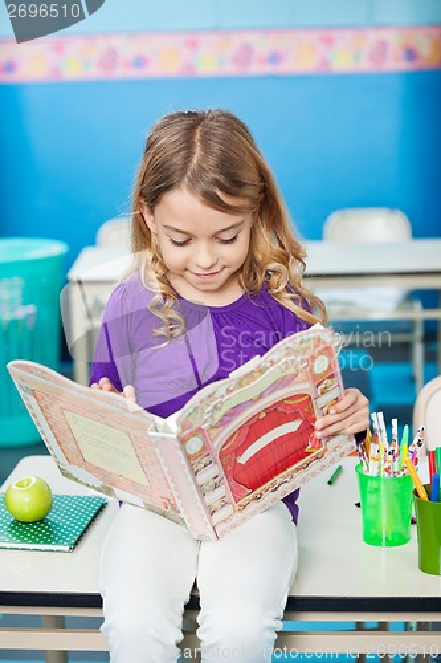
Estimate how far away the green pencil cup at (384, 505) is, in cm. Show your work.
Edge pixels: (360, 463), (369, 545)
Actual span across the line of sight ≈ 12.4 cm
Span in the image = √((369 - 360)² + (545 - 463)²) = 82 px
Focal length ≈ 1510 px
Distance from the camera = focal length · actual span / span in the image = 1510 · 12.4 / 82 = 228.3 cm
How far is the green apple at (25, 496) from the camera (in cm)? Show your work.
Edge pixels: (4, 500), (52, 500)
Actual span across the line of sight ≈ 7.6 cm
Span in the image = 52 - 4 = 48 px
Distance from the camera = focal length · actual span / span in the image = 1510 · 7.6 / 48 = 239.1 cm
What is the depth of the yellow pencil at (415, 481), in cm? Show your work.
Edge pixels: (405, 457), (426, 500)
Actual span across the line of sight ≈ 7.1 cm
Span in the image = √((426 - 405)² + (500 - 457)²) = 48 px
Distance from the camera = focal length · actual span / span in the image = 1510 · 7.1 / 48 = 223.4 cm
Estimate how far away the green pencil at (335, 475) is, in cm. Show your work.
Edge pixels: (342, 465), (328, 485)
Actual span across the line of sight ≈ 4.1 cm
Span in the image = √((342 - 328)² + (485 - 465)²) = 24 px
Distance from the camera = focal length · actual span / span in the image = 1510 · 4.1 / 24 = 258.0 cm
